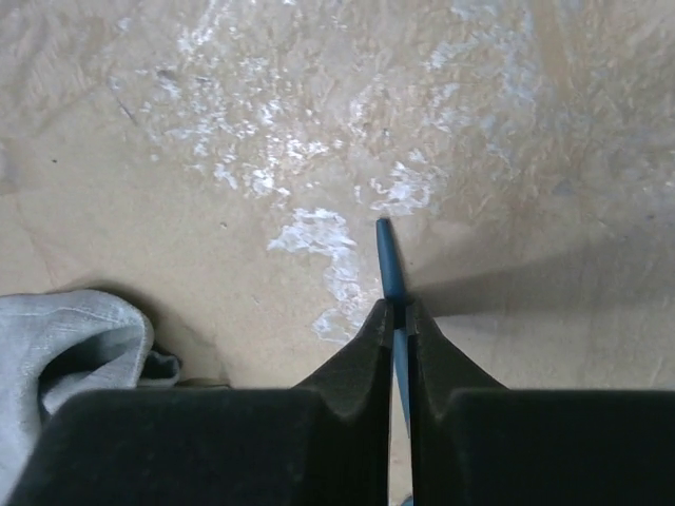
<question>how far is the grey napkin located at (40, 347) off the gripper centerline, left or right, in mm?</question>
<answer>Left by 153mm.</answer>
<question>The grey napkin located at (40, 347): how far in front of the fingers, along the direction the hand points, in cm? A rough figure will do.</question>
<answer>1cm.</answer>
